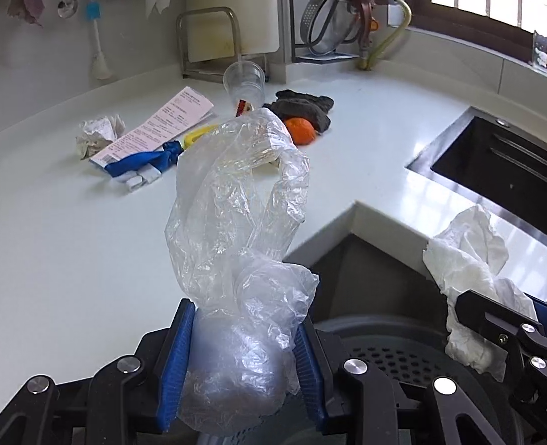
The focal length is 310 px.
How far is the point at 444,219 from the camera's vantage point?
0.245 meters

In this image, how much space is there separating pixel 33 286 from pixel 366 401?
0.785ft

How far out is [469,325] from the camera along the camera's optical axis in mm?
130

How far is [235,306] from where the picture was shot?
108 millimetres

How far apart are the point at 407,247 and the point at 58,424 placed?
260mm

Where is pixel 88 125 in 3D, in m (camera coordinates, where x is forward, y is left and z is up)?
(0.309, 0.220, 0.120)

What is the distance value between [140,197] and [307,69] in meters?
0.500

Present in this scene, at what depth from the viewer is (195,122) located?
39.4 centimetres

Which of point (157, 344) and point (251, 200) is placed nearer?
point (157, 344)

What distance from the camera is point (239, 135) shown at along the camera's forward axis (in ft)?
0.472

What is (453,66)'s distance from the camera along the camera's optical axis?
58.3 centimetres

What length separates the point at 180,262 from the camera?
0.415 feet

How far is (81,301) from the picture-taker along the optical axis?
175 mm

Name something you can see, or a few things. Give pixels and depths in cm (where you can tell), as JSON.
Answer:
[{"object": "clear plastic bag", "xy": [237, 215]}, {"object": "white L-shaped counter", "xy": [52, 255], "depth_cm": 20.8}]

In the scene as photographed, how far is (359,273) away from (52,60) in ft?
2.194

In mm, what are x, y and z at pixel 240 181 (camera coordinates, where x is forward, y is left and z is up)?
(135, 14, 18)

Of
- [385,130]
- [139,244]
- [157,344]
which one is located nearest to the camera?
[157,344]

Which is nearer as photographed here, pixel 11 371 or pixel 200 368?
pixel 200 368
